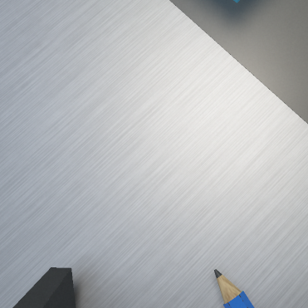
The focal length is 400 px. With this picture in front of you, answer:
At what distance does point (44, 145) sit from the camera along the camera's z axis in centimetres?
16.1

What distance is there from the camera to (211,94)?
6.15 inches

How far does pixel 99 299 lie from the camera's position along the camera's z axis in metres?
0.14

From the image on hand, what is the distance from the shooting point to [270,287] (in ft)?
0.44

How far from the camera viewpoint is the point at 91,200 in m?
0.15

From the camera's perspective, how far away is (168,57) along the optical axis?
0.16 meters

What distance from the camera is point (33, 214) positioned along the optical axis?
0.15 m

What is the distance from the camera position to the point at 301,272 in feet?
0.44

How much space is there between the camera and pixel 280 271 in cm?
13.6
